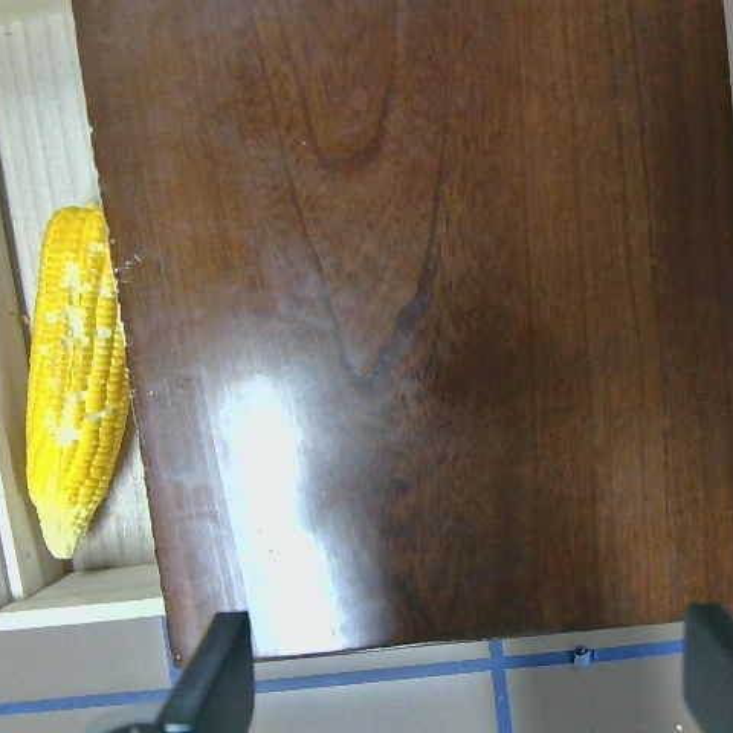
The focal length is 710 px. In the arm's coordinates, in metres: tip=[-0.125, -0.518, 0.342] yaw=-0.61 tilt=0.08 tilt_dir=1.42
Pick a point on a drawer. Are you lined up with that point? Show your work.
Drawer: at (8, 159)
Spot straight below the gripper: (451, 491)
Gap right in the image ≈ -0.236 m
Gap up in the image ≈ 0.167 m
Image right, in the arm's axes = (cos(yaw), sin(yaw)) = (cos(-0.61), sin(-0.61)) = (0.820, -0.573)
Image up, in the arm's axes = (-sin(yaw), cos(yaw)) = (0.573, 0.820)
Move = gap right × image right + gap up × image up = -0.236 × (0.820, -0.573) + 0.167 × (0.573, 0.820) = (-0.098, 0.272) m
New position = tip + move = (-0.125, -0.518) + (-0.098, 0.272) = (-0.223, -0.246) m
Length of the move = √((-0.098)² + 0.272²) = 0.289 m
Lined up (within 0.02 m)? 0.289 ≥ 0.02, so no
